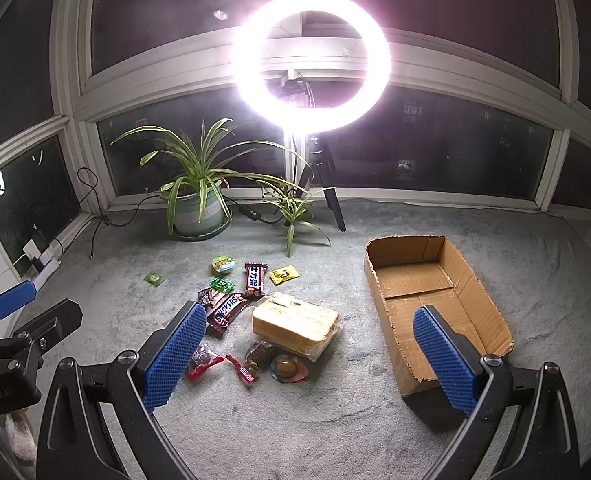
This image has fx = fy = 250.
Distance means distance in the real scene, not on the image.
the spot at pixel 410,98 ↔ the spot at pixel 174,194 distance ... 576 mm
depth reading for the spot at pixel 308,408 ... 257 mm
which farther the spot at pixel 174,194 vs the spot at pixel 208,193 ... The spot at pixel 208,193
nearest to cam (the spot at pixel 410,98|the spot at pixel 370,265) ... The spot at pixel 370,265
estimated depth of the spot at pixel 229,28 ... 394 mm
viewer distance to the spot at pixel 118,296 ... 408 mm
line length the spot at pixel 118,296 to the spot at pixel 208,193 ... 292 mm
